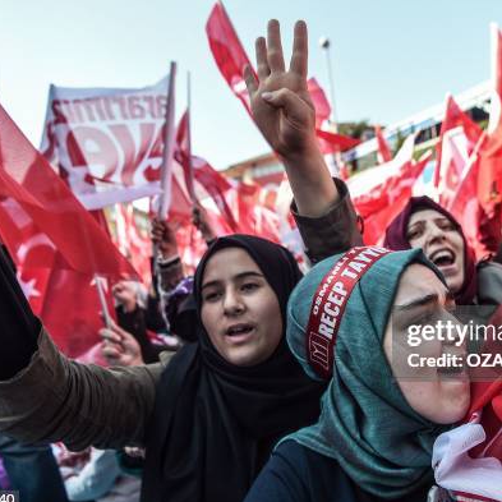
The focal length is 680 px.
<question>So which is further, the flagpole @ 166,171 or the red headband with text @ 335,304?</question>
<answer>flagpole</answer>
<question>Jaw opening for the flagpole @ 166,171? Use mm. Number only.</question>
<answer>21</answer>
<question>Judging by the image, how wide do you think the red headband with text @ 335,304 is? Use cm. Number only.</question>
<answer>4.5</answer>
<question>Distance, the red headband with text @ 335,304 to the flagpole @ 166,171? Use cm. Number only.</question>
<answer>113.8</answer>
